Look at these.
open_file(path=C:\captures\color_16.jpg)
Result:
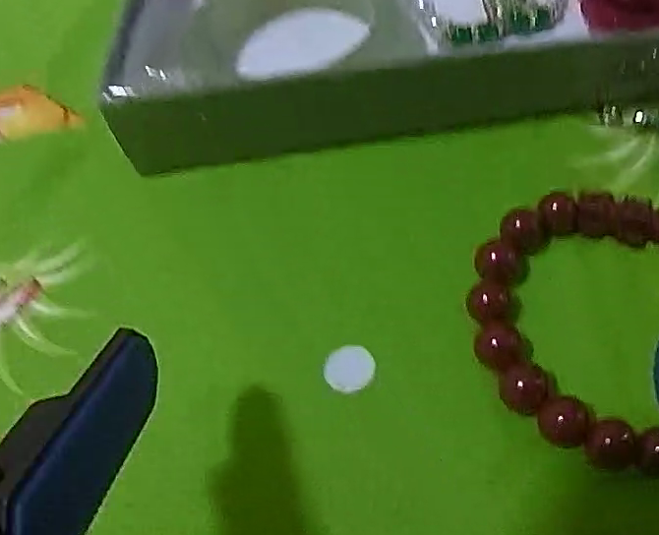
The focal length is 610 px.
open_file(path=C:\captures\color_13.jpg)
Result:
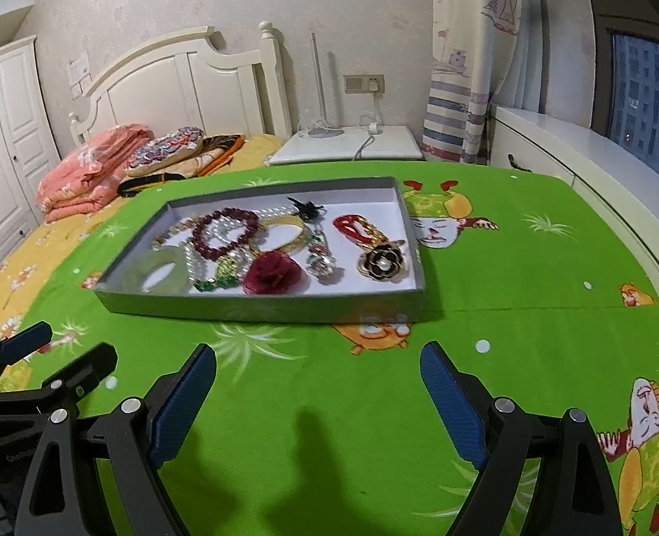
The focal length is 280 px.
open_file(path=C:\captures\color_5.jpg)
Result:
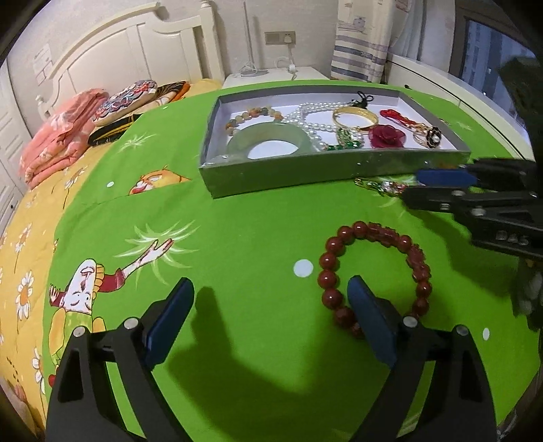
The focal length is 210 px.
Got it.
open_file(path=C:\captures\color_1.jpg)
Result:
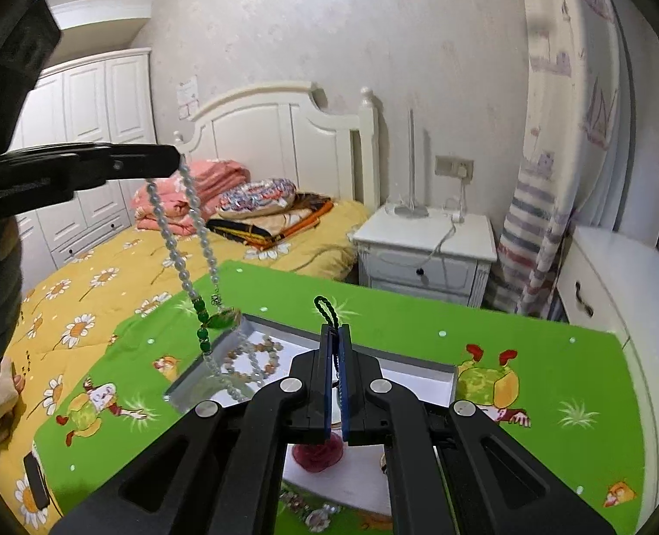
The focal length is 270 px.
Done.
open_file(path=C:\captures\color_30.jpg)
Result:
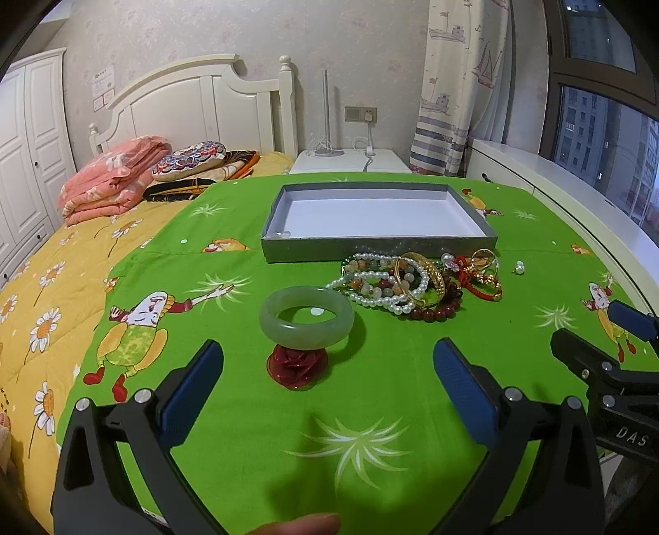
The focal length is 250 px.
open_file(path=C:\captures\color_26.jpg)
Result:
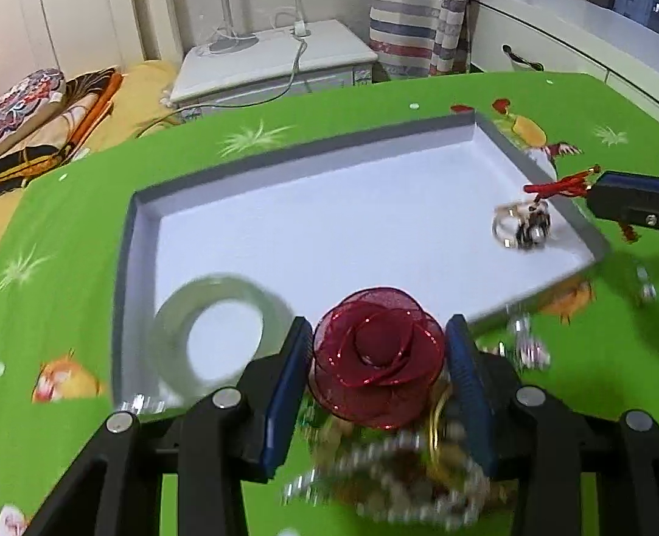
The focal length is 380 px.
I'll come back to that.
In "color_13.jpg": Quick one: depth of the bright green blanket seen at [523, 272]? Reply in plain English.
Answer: Its depth is about 0.211 meters.
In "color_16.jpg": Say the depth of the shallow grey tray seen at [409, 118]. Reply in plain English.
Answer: Roughly 0.174 meters.
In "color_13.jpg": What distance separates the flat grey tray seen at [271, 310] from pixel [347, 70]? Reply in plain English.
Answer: It's about 1.223 meters.
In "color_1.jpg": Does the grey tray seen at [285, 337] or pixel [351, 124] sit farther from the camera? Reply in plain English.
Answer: Looks like pixel [351, 124].
